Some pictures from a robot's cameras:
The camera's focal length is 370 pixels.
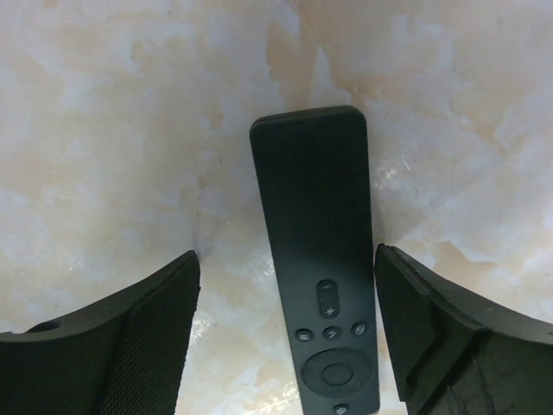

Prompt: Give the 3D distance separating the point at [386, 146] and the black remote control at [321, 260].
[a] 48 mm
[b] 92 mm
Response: [a] 48 mm

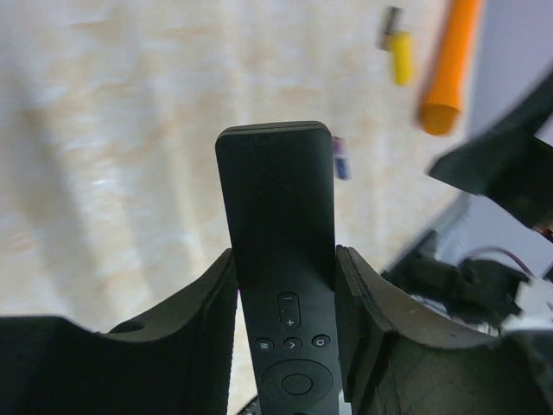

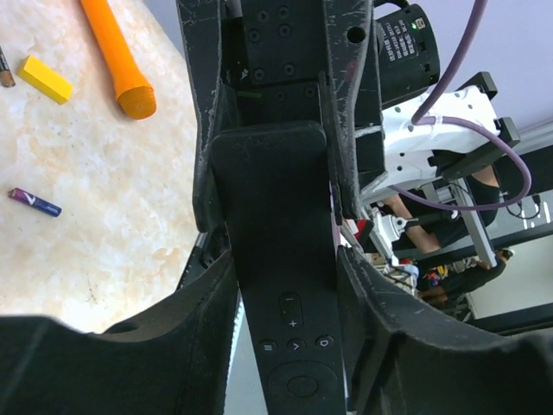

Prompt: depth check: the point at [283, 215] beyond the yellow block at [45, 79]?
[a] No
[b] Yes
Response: [a] No

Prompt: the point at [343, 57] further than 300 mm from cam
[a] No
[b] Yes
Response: [a] No

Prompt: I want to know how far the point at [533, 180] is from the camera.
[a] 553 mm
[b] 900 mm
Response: [b] 900 mm

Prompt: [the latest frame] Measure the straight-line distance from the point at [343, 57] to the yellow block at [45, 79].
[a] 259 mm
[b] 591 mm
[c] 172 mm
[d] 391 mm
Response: [d] 391 mm

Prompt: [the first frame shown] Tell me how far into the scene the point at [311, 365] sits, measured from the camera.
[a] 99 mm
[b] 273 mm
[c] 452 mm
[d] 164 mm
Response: [d] 164 mm

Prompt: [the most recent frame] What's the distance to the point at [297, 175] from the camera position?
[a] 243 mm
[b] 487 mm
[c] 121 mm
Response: [c] 121 mm

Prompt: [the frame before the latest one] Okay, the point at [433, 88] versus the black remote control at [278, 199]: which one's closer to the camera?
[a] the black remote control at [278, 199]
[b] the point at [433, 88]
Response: [a] the black remote control at [278, 199]

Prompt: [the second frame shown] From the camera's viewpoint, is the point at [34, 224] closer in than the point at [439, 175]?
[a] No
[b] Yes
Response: [b] Yes

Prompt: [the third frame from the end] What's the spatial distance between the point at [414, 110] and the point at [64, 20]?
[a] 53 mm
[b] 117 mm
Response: [b] 117 mm

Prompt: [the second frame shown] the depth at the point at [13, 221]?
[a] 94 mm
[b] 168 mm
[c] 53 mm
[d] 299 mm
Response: [b] 168 mm

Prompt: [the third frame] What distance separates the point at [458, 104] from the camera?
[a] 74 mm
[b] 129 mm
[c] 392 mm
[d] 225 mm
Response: [c] 392 mm

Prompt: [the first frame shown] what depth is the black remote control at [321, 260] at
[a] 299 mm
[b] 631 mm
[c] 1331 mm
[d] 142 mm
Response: [d] 142 mm

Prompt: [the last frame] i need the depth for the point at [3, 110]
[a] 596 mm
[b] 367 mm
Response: [b] 367 mm

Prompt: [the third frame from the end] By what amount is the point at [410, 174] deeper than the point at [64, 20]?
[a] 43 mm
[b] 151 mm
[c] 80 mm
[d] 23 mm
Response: [d] 23 mm

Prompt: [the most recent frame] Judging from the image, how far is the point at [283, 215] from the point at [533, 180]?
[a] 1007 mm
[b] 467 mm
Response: [a] 1007 mm

